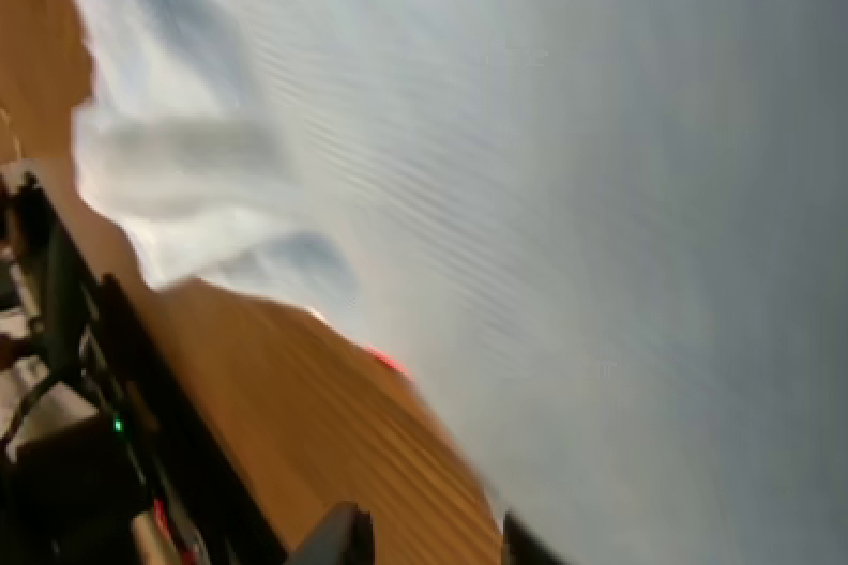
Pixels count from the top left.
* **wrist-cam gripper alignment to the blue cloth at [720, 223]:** Right by 3.1 cm, up by 4.6 cm
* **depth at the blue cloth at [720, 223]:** 7.4 cm
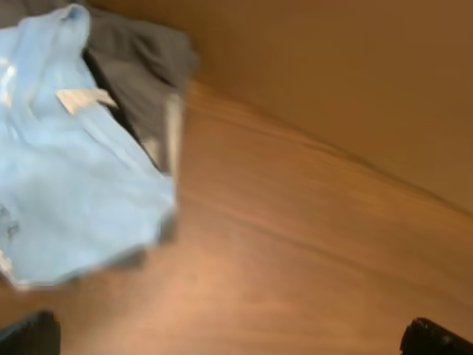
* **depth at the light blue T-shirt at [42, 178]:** 29.5 cm
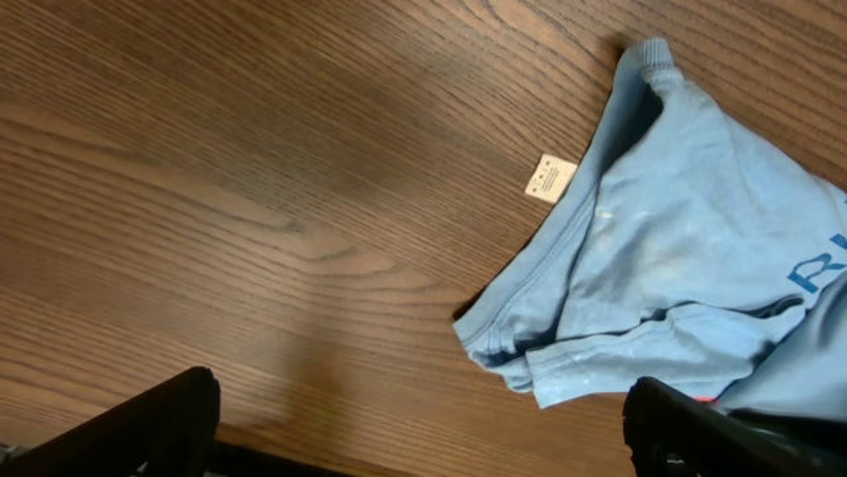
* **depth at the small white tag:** 25.7 cm
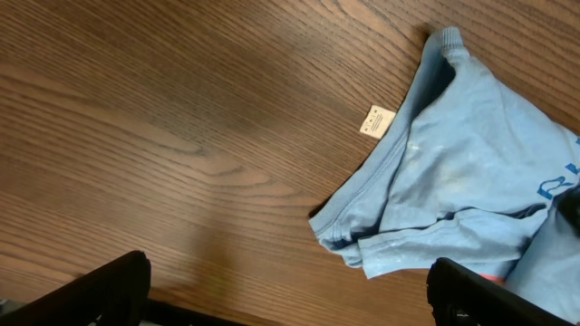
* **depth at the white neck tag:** 25.8 cm
